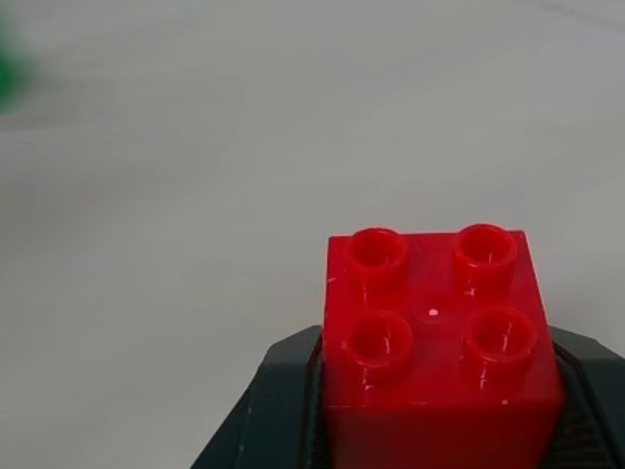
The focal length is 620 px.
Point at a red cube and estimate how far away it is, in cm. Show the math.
Pixel: (435, 358)
Endpoints: (325, 375), (556, 367)
Apparent size = sqrt((556 - 325)^2 + (375 - 367)^2) = 231 px
True size ≈ 2.9 cm
Depth = focal length * true size / apparent size = 620 * 2.9 / 231 = 7.8 cm
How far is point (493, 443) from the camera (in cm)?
7.9
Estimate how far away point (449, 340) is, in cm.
7.9
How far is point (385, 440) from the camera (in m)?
0.078
